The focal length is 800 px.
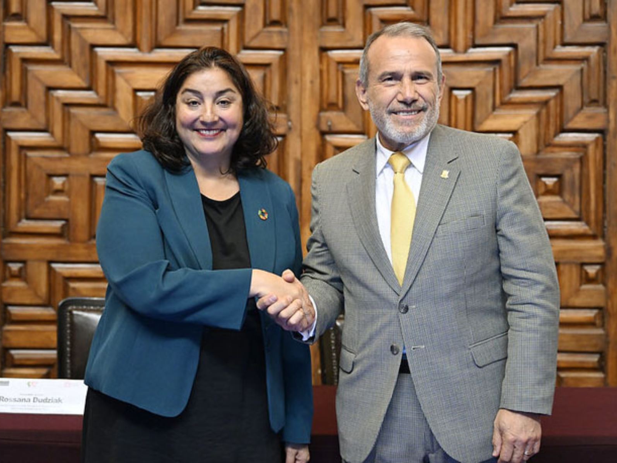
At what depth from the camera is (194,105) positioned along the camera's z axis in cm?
195

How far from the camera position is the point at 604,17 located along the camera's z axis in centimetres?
363

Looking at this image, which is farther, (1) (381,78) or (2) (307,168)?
(2) (307,168)

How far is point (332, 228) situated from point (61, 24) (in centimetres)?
232

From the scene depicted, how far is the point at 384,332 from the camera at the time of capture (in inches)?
72.0

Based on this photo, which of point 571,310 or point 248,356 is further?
point 571,310

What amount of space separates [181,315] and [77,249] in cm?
215

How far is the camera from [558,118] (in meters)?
3.66

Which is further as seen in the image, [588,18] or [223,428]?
[588,18]

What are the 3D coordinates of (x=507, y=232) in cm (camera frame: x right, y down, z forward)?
(45, 0, 178)

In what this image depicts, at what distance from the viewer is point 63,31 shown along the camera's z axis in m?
3.70

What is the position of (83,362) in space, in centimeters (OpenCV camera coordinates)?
(-76, 44, 268)

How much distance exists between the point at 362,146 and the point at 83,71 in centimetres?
210

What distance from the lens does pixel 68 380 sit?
2.25 meters

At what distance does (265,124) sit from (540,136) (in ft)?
6.47

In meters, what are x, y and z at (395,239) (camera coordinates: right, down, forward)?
(0.20, 0.02, 1.85)

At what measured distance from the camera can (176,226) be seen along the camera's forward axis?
185cm

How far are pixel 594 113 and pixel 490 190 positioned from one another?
6.79 ft

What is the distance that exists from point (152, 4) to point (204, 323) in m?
2.35

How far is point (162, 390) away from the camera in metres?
1.76

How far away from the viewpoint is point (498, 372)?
5.93 ft
